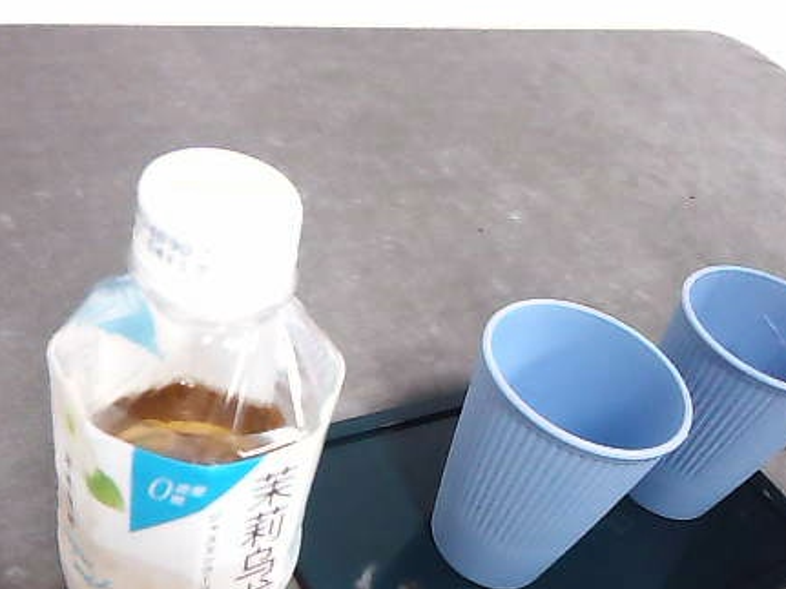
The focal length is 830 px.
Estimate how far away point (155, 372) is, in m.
0.162
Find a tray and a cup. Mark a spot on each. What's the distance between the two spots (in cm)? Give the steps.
Tray: pixel (650, 582), depth ~ 39.4 cm
Cup: pixel (577, 403), depth ~ 35.9 cm
Offset across the image ~ 9.4 cm
Depth offset = 39.4 - 35.9 = 3.5 cm
Distance = sqrt(offset across the image**2 + depth offset**2) = sqrt(9.4**2 + 3.5**2) = 10.0 cm
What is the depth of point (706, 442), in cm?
37.7
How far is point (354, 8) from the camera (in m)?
0.742
